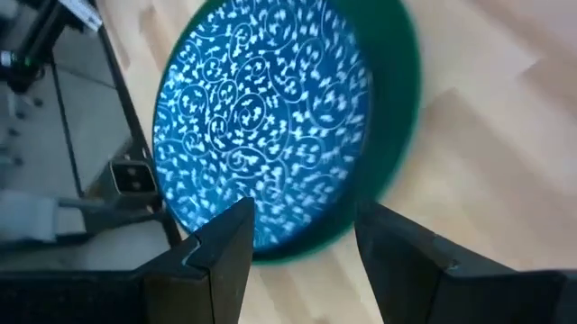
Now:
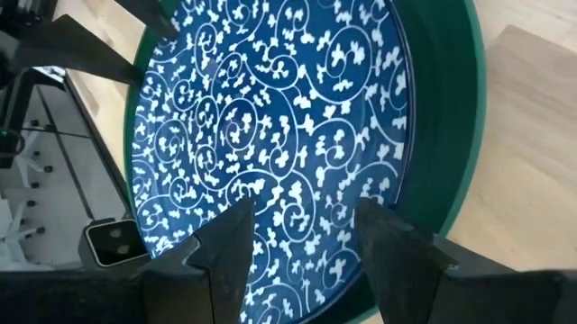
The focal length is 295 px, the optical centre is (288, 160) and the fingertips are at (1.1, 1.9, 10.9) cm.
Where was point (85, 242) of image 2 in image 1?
[108, 173]
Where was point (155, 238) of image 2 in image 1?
[165, 170]
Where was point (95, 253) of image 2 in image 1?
[115, 183]
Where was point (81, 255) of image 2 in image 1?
[102, 182]
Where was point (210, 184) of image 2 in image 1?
[217, 145]
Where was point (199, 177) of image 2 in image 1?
[210, 138]
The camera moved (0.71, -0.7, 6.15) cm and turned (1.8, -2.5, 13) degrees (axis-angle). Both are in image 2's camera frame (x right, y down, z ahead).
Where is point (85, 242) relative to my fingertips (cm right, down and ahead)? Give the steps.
Same point in image 1: (108, 173)
Lens distortion: small
Corrected for the turn = (108, 173) rotated by (-1.8, 2.5, -13) degrees = (133, 220)
Disparity in x = 133 - 85 = 48 px
Pixels from centre = 133 - 288 = -155 px
Depth = (focal length * move right - pixels from centre * move ahead) / disparity = (295 * 0.71 - (-155) * 6.15) / 48 = (209.45 - (-953.25)) / 48 = 1162.7 / 48 = 24.2 cm
Right of the camera ≈ -16.9 cm
Down from the camera ≈ 6.9 cm
From the fingertips = (right, down, depth) - fingertips = (-16.9, 6.9, 24.2) - (1.1, 1.9, 10.9) = (-18.0, 5.0, 13.3) cm
Between the fingers? no
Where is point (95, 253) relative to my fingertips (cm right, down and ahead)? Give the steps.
Same point in image 1: (115, 183)
Lens distortion: small
Corrected for the turn = (115, 183) rotated by (-1.8, 2.5, -13) degrees = (141, 228)
Disparity in x = 141 - 95 = 46 px
Pixels from centre = 141 - 288 = -147 px
Depth = (focal length * move right - pixels from centre * move ahead) / disparity = (295 * 0.71 - (-147) * 6.15) / 46 = (209.45 - (-904.05)) / 46 = 1113.5 / 46 = 24.2 cm
Right of the camera ≈ -16.1 cm
Down from the camera ≈ 7.7 cm
From the fingertips = (right, down, depth) - fingertips = (-16.1, 7.7, 24.2) - (1.1, 1.9, 10.9) = (-17.2, 5.8, 13.3) cm
Between the fingers? no
